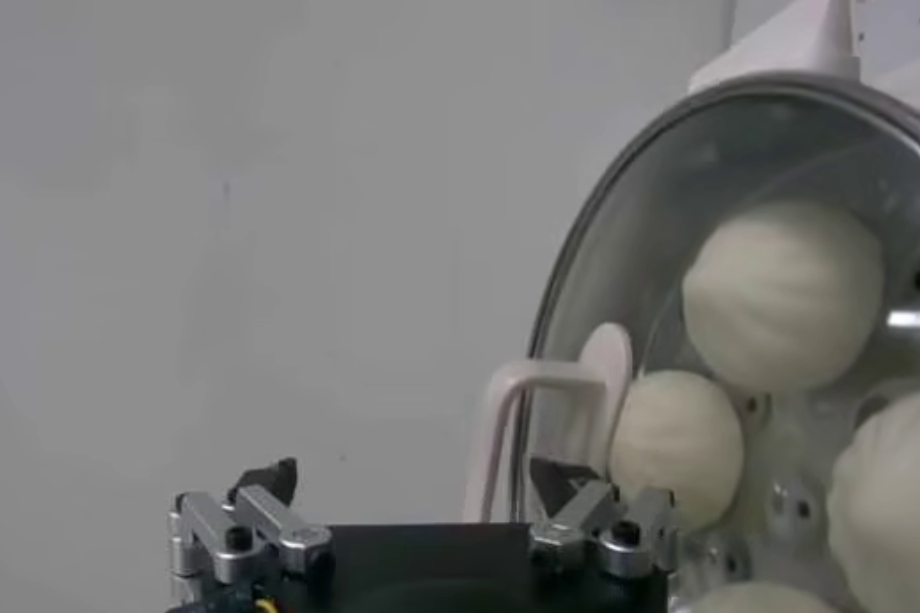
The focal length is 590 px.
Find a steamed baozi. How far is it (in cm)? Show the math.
Position in the image: (782, 285)
Edges: (783, 201), (783, 390)
Size in pixels = 390 - 201 = 189 px
Real size ≈ 7.4 cm
Depth = focal length * real size / size in pixels = 590 * 7.4 / 189 = 23.1 cm
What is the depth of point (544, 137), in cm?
53.4
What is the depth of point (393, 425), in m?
0.55
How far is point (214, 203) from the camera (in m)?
0.52
